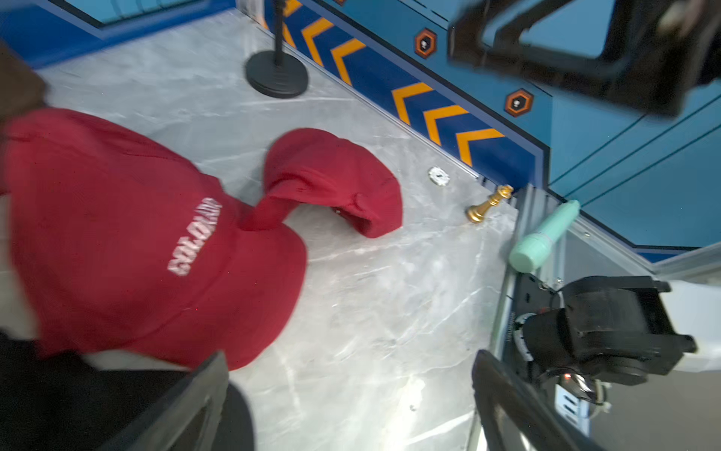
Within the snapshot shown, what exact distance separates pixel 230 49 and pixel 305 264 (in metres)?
0.45

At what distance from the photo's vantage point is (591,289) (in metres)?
0.26

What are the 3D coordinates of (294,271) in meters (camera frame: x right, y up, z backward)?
(-0.061, -0.049, -0.265)

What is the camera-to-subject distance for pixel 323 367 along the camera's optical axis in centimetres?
27.2

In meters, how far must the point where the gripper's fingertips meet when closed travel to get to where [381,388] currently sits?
0.22

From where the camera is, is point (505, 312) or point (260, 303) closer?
point (260, 303)

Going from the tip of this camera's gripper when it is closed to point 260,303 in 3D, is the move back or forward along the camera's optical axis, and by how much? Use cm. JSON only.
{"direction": "forward", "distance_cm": 14.7}

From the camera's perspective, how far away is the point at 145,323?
206mm

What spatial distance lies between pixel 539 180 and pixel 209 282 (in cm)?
60.5

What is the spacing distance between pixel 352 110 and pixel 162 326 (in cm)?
42.8

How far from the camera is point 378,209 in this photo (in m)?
0.28

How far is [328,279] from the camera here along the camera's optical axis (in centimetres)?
31.9

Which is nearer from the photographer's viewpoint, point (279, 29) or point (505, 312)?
point (505, 312)

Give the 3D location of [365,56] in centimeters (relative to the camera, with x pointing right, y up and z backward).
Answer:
(2.8, 33.2, -54.5)

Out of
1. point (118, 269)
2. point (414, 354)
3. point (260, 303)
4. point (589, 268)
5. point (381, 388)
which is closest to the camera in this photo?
point (118, 269)

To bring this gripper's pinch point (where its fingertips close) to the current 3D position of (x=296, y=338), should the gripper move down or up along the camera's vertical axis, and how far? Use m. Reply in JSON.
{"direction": "down", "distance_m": 0.070}

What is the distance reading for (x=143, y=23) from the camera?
44.7cm

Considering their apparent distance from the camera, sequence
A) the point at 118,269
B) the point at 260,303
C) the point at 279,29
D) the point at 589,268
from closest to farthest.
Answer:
the point at 118,269 < the point at 260,303 < the point at 279,29 < the point at 589,268

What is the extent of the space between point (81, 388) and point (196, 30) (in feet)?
1.80

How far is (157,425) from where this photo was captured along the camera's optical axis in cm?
6.3

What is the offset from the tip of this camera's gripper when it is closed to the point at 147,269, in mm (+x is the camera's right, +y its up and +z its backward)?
(-158, 16, -98)

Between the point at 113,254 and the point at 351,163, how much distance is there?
0.21 meters

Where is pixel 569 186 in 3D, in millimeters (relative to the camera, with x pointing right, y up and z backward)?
(428, 64, -498)

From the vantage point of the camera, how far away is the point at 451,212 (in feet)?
1.42

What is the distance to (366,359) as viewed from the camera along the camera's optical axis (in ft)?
0.94

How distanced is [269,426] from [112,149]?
0.26 metres

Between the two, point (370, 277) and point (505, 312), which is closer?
point (370, 277)
